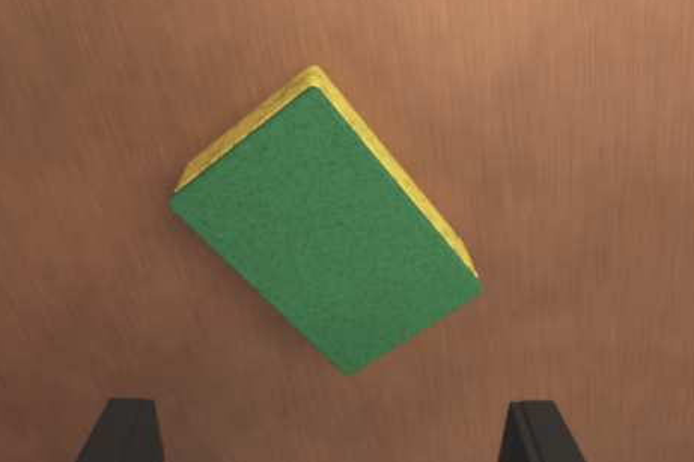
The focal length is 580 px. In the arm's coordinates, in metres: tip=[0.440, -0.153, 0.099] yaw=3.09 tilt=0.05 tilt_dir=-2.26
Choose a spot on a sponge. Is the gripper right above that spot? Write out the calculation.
Sponge: pixel (325, 224)
Where the gripper would land: (326, 267)
Error right in the picture: about 0.000 m
Error up in the picture: about 0.016 m
Picture right, in the arm's axes = (cos(yaw), sin(yaw)) = (cos(3.09), sin(3.09)) = (-0.999, 0.052)
Picture up, in the arm's axes = (-sin(yaw), cos(yaw)) = (-0.052, -0.999)
Move = error right * picture right + error up * picture up = 0.000 * (-0.999, 0.052) + 0.016 * (-0.052, -0.999) = (-0.001, -0.016) m
Goal = tip + move = (0.440, -0.153) + (-0.001, -0.016) = (0.439, -0.169) m
Distance to move = sqrt((-0.001)^2 + (-0.016)^2) = 0.016 m
Lined up (within 0.02 m)? 0.016 < 0.02, so yes
